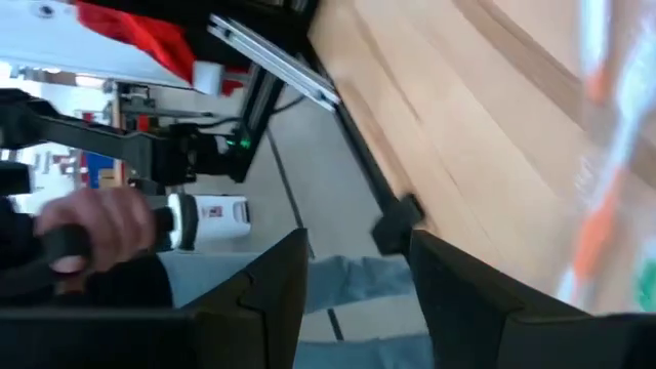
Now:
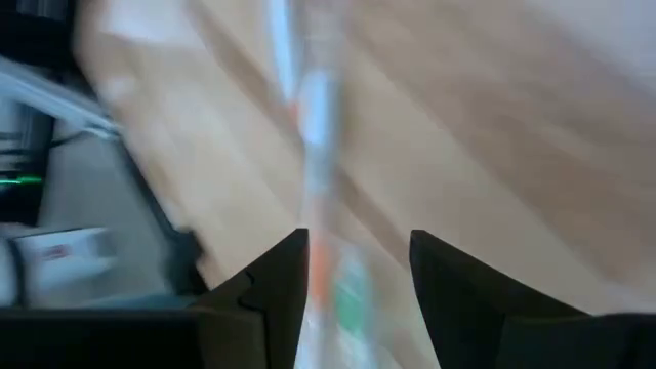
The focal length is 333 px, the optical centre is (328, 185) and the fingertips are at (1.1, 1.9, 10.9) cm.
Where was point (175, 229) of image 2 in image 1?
[395, 195]
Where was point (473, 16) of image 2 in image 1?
out of view
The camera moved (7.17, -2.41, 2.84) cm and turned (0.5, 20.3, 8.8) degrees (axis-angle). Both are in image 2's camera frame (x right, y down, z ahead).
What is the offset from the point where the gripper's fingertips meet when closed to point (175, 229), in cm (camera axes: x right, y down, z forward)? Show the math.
Match in image 1: (395, 195)
Lens distortion: small
Corrected for the turn = (395, 195) rotated by (-0.5, -20.3, -8.8) degrees = (277, 197)
Shift in x = 277 - 175 = 102 px
Pixels from centre = 277 - 328 = -51 px
Depth = (focal length × move right - pixels from centre × move ahead) / shift = (333 × 7.17 - (-51) × 2.84) / 102 = (2387.61 - (-144.84)) / 102 = 2532.45 / 102 = 24.8 cm
Right of the camera = (x - centre x) × depth / focal length = (175 - 328) × 24.8 / 333 = -11.4 cm
Down from the camera = (y - centre y) × depth / focal length = (229 - 185) × 24.8 / 333 = 3.3 cm
From the fingertips = (right, down, depth) - fingertips = (-11.4, 3.3, 24.8) - (1.1, 1.9, 10.9) = (-12.5, 1.4, 13.9) cm
Would the fingertips close on that exact spot? no
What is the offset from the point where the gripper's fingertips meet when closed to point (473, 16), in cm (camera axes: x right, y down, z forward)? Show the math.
Match in image 1: out of view, so can't triangulate
Estimated depth ≈ 11.6 cm
Right of the camera = (x - centre x) × depth / focal length = (473 - 328) × 11.6 / 333 = 5.1 cm
Down from the camera = (y - centre y) × depth / focal length = (16 - 185) × 11.6 / 333 = -5.9 cm
From the fingertips = (right, down, depth) - fingertips = (5.1, -5.9, 11.6) - (1.1, 1.9, 10.9) = (4.0, -7.8, 0.7) cm
Would the fingertips close on that exact spot? no
